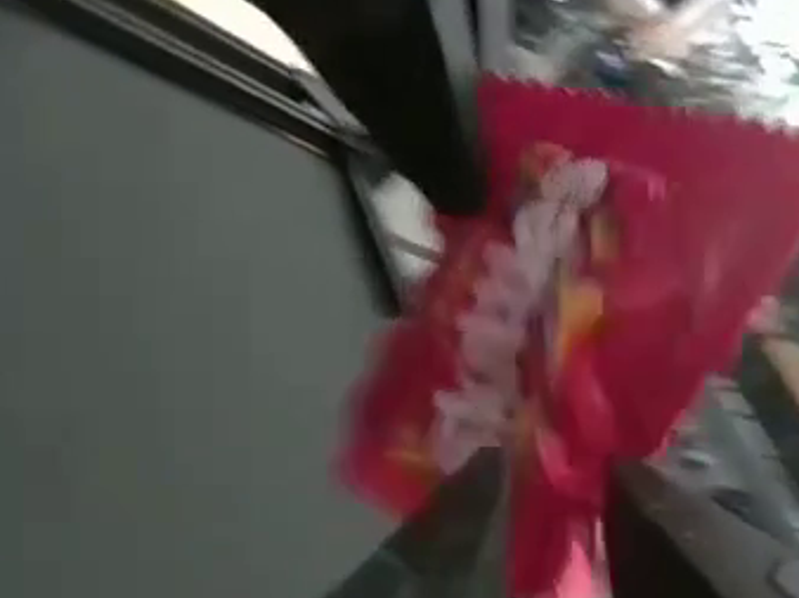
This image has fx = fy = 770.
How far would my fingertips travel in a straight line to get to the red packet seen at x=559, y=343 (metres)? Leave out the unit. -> 0.020
